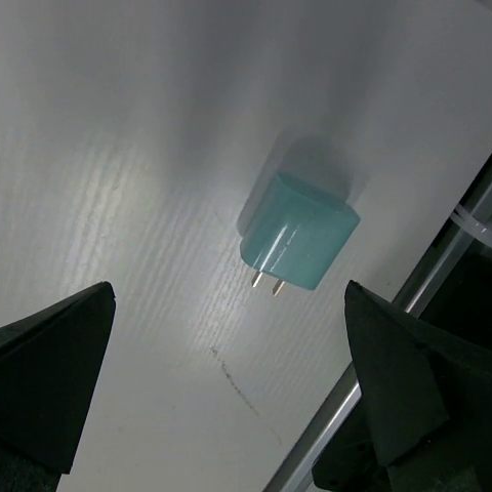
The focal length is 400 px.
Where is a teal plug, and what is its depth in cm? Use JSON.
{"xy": [300, 226], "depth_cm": 17.9}
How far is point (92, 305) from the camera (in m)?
0.129
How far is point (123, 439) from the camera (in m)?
0.273
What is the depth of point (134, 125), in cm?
18.4
